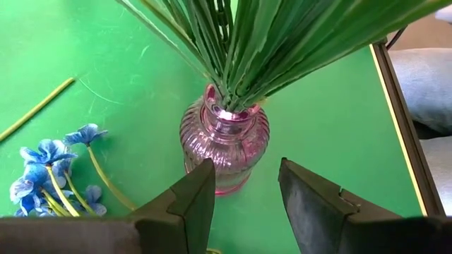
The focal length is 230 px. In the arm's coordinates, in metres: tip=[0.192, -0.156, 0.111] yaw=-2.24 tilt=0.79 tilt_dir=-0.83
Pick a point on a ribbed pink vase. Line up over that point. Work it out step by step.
Ribbed pink vase: pixel (225, 143)
Spot straight below the gripper: (220, 200)
Gap right in the picture ≈ -0.008 m (as if seen from straight overhead; perspective puts the point's pixel right of the landing spot)
Gap up in the picture ≈ 0.022 m
Picture right, in the arm's axes = (cos(yaw), sin(yaw)) = (cos(-2.24), sin(-2.24)) = (-0.620, -0.784)
Picture up, in the arm's axes = (-sin(yaw), cos(yaw)) = (0.784, -0.620)
Move = gap right * picture right + gap up * picture up = -0.008 * (-0.620, -0.784) + 0.022 * (0.784, -0.620) = (0.022, -0.007) m
New position = tip + move = (0.192, -0.156) + (0.022, -0.007) = (0.214, -0.163) m
Distance to move = sqrt(0.022^2 + (-0.007)^2) = 0.023 m
Already lined up (within 0.02 m)? 0.023 >= 0.02, so no
